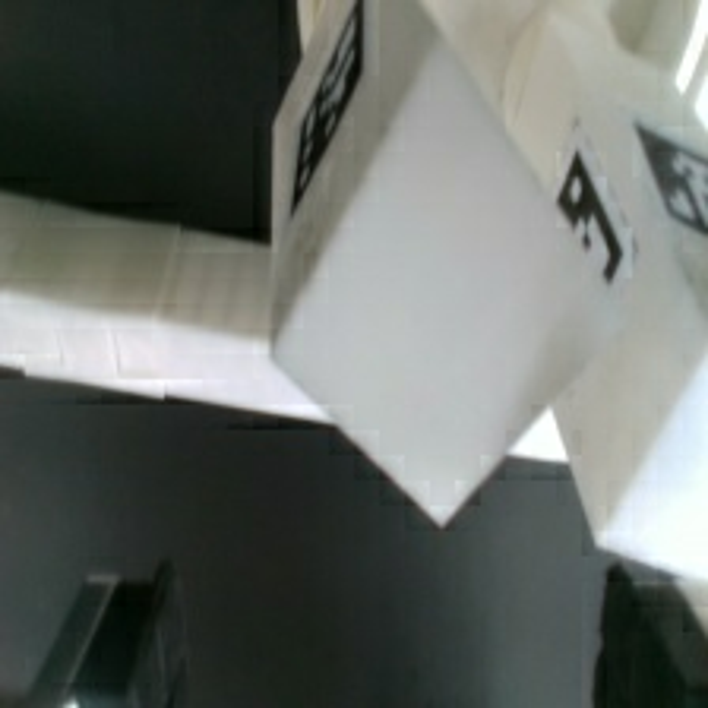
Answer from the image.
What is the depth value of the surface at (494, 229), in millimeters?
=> About 61 millimeters.
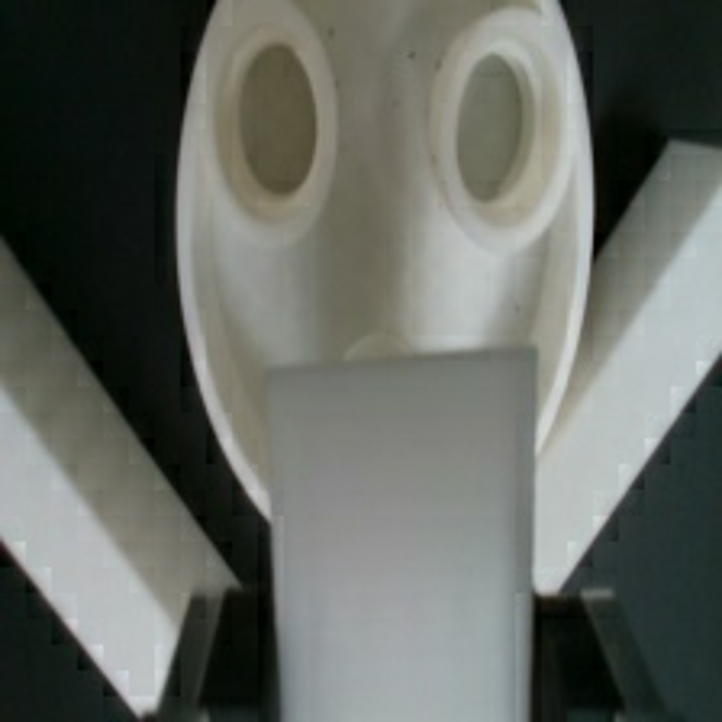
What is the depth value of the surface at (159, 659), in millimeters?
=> About 141 millimeters.
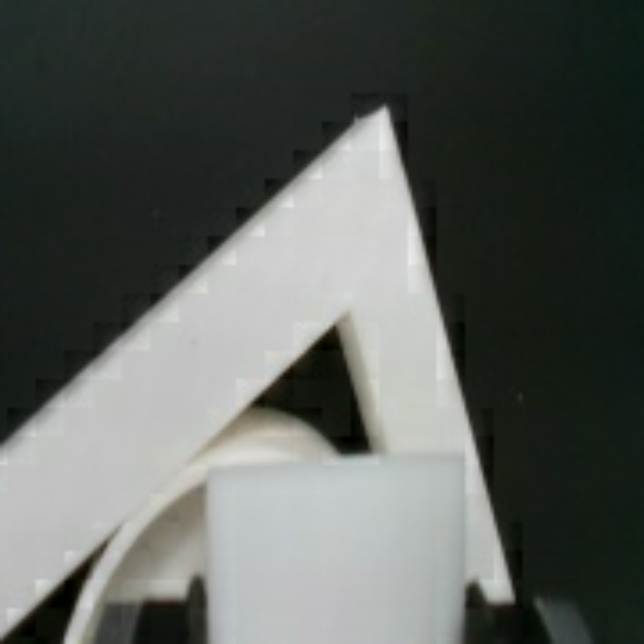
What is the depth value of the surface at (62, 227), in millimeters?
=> About 151 millimeters.
